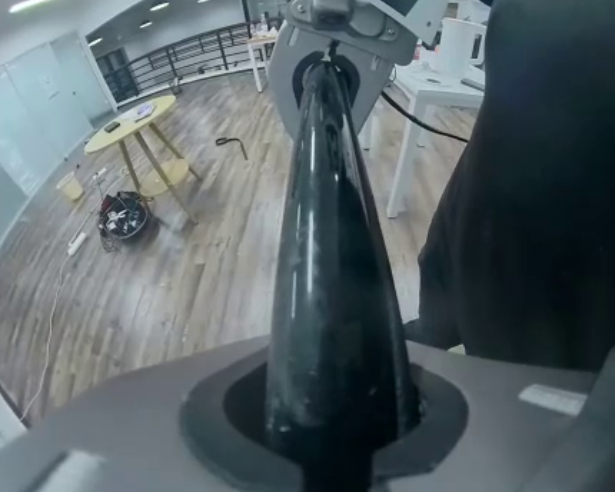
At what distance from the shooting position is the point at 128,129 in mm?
784

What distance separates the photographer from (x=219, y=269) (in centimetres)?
113.5

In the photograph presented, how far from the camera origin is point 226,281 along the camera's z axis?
3.592 ft

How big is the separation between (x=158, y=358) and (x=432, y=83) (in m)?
1.645

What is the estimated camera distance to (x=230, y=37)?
306.2 centimetres

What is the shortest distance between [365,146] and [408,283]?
1163 millimetres

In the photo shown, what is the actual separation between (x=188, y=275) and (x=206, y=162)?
43.90 inches

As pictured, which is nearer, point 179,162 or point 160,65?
point 179,162

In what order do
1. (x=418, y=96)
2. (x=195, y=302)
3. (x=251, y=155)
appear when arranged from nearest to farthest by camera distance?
1. (x=418, y=96)
2. (x=195, y=302)
3. (x=251, y=155)

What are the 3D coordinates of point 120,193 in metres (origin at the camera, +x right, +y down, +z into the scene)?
(-1.562, -0.401, 1.461)

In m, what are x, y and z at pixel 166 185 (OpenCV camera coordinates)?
(-0.831, -0.343, 1.119)

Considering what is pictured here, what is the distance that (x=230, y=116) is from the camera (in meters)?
2.248

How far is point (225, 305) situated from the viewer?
3.356 ft

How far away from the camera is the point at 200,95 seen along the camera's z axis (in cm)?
299.8

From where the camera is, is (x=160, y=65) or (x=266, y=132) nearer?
(x=266, y=132)

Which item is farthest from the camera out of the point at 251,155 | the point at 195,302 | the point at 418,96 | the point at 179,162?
the point at 251,155

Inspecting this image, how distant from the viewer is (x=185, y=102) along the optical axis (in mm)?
2911

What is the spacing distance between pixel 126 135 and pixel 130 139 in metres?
2.644

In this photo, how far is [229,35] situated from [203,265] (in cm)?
472.4

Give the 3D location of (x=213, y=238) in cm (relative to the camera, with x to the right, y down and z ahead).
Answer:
(-56.8, -4.2, 126.0)

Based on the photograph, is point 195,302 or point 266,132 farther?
point 266,132

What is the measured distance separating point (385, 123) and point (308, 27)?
211.1cm

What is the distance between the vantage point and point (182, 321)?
0.992 m
